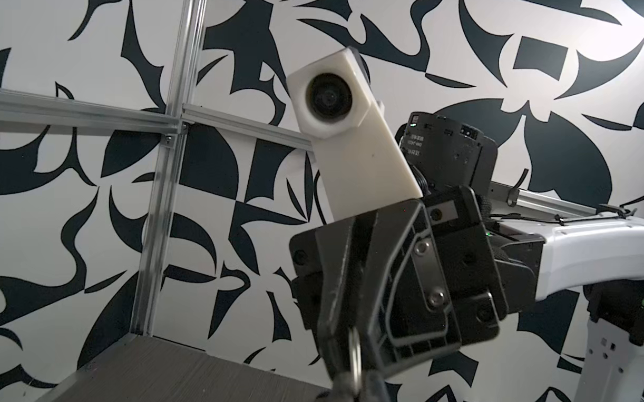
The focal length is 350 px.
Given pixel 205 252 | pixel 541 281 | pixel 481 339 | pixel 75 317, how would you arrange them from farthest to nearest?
pixel 205 252
pixel 75 317
pixel 541 281
pixel 481 339

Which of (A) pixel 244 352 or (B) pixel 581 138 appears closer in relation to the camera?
(B) pixel 581 138

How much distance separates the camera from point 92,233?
25.24 inches

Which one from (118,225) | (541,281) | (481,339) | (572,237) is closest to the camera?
(481,339)

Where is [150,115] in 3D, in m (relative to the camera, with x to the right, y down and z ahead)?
(-0.299, -0.143, 0.655)

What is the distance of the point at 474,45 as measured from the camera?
67.2 centimetres

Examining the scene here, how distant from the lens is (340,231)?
0.158m

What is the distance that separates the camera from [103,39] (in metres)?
0.553

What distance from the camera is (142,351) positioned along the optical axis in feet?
2.390

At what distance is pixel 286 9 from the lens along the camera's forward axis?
71.6cm

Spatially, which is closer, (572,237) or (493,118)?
(572,237)

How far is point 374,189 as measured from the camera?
0.183 meters

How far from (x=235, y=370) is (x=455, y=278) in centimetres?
66.9

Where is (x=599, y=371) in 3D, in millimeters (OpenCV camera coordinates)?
(321, 185, 382)

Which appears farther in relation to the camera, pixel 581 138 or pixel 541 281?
pixel 581 138

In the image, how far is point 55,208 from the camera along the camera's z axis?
0.556 m

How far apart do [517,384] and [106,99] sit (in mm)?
943

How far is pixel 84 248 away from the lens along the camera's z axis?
0.629 meters

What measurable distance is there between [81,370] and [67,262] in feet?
0.667

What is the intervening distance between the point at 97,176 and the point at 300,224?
367 millimetres

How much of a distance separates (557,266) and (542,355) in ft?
1.910

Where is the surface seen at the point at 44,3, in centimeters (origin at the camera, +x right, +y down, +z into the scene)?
(-33.2, -22.3, 45.5)

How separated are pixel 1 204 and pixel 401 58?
0.658 meters
